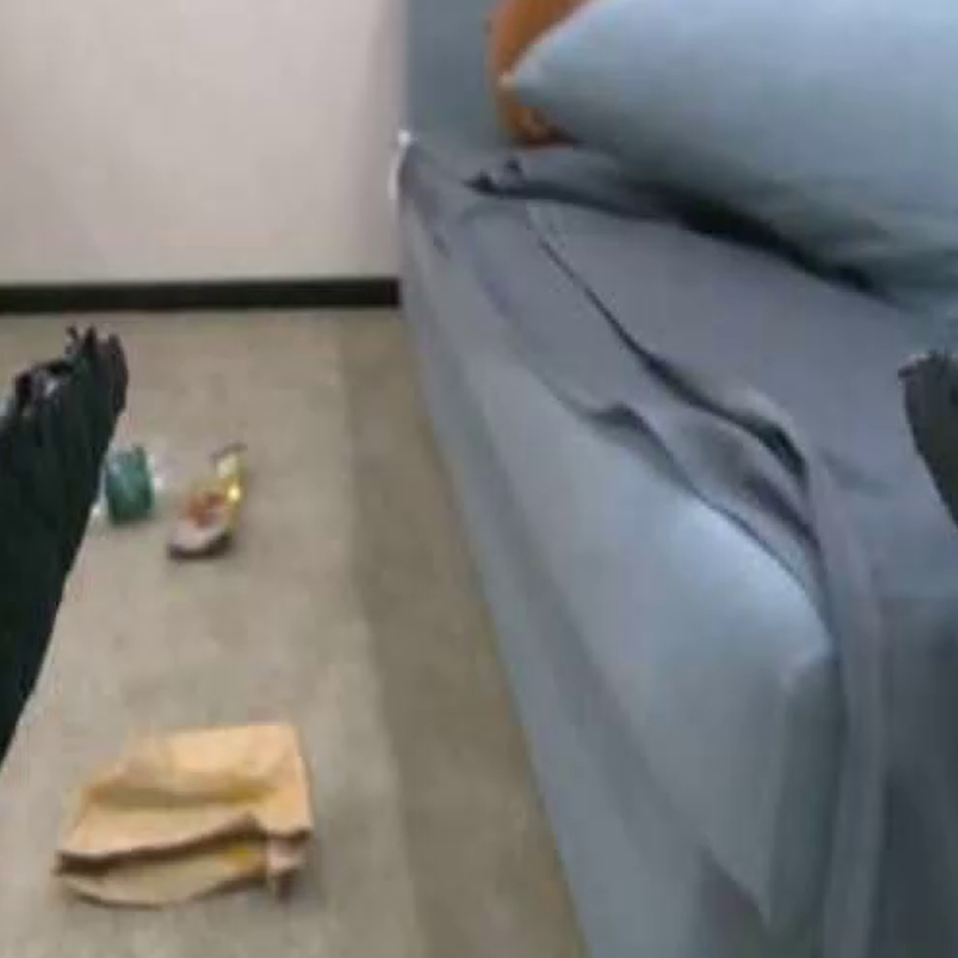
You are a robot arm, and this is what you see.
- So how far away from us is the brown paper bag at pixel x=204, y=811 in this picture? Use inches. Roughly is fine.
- 27 in.
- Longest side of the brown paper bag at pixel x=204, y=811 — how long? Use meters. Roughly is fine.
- 0.18 m.
